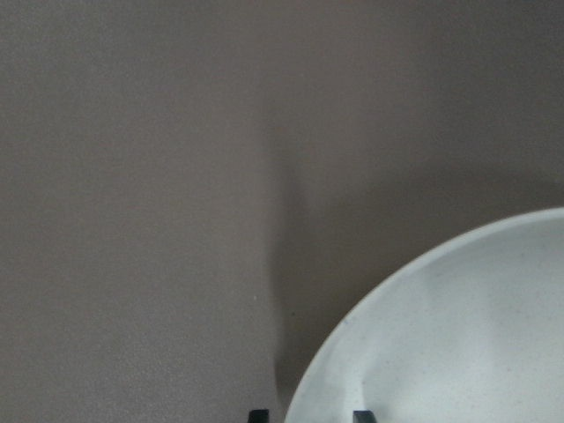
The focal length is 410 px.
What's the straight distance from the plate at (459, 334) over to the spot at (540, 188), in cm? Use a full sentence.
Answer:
Measured point to point, the plate at (459, 334) and the spot at (540, 188) are 6 centimeters apart.
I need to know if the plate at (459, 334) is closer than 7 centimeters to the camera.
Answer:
no
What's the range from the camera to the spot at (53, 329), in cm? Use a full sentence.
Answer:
Along the camera's viewing axis, the spot at (53, 329) is 16 centimeters out.
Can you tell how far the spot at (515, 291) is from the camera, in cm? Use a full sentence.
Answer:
In camera coordinates, the spot at (515, 291) has a depth of 15 centimeters.
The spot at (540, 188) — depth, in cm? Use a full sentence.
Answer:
The distance between the lens and the spot at (540, 188) is 15 centimeters.
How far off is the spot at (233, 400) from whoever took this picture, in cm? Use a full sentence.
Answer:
From the viewpoint of this photo, the spot at (233, 400) is 17 centimeters away.
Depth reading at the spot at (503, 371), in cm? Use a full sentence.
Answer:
In camera coordinates, the spot at (503, 371) has a depth of 15 centimeters.
